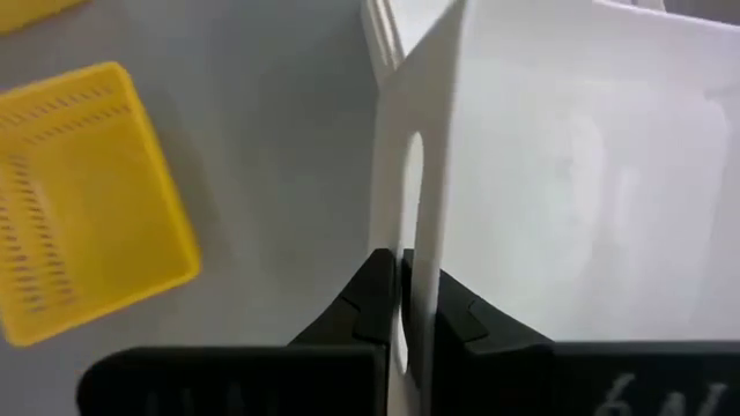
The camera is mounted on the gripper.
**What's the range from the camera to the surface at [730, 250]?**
About 18.6 cm

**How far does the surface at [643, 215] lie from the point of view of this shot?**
About 17.4 cm

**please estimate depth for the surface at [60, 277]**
About 27.5 cm

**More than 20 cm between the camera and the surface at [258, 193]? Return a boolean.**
True

